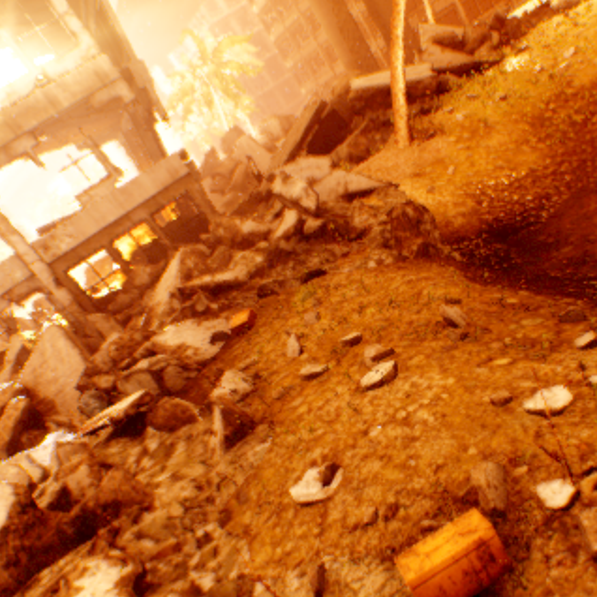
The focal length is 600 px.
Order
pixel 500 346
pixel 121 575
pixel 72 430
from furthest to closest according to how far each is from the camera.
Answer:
pixel 72 430 > pixel 500 346 > pixel 121 575

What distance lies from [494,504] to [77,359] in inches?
556

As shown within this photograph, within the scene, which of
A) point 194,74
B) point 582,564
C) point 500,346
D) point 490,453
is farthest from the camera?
point 194,74

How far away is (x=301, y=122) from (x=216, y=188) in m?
10.7

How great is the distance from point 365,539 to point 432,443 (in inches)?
43.5

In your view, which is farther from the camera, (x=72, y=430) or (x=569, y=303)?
(x=72, y=430)

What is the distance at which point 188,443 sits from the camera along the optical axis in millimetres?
8523

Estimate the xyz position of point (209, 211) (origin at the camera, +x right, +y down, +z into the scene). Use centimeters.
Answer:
(-256, -261, 1963)

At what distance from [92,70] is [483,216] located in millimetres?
11545

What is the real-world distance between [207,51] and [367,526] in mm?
52637

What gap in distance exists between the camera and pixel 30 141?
18.1 m

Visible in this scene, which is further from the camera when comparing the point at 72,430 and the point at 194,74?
the point at 194,74

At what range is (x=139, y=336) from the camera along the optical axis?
13429 millimetres

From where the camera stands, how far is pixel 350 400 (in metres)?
6.58

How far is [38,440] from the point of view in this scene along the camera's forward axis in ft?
50.2

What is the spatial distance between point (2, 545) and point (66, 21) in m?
15.2

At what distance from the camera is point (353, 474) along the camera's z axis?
19.5ft

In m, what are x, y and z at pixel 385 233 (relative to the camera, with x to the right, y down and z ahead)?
(2.02, -1.40, 13.34)

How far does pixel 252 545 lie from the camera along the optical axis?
20.0 feet

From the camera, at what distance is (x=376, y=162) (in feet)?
57.4

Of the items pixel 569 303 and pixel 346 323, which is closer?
pixel 569 303

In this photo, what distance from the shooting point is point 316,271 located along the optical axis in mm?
12279

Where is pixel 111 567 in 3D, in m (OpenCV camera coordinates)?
(-1.89, 2.82, 6.44)
